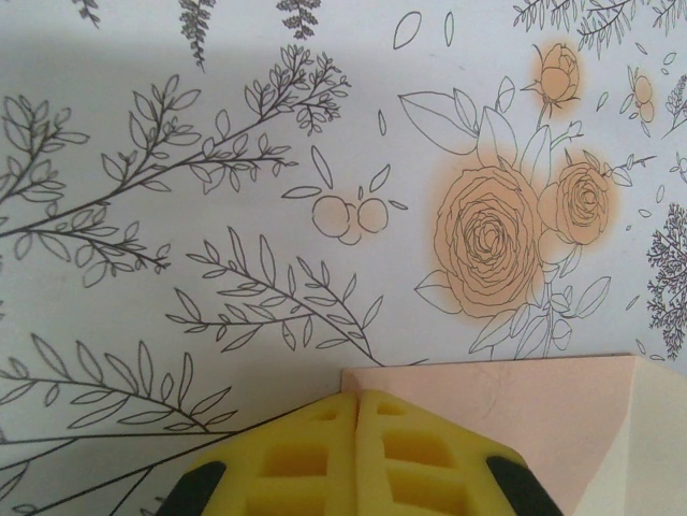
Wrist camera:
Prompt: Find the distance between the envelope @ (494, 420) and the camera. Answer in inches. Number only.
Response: 4.5

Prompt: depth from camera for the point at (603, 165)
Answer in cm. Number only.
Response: 13.6

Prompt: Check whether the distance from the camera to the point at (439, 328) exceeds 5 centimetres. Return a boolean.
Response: true

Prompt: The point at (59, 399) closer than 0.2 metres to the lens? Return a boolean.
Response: true

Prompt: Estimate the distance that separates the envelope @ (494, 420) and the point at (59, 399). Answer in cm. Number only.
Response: 10.1

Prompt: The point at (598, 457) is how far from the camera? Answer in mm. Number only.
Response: 135

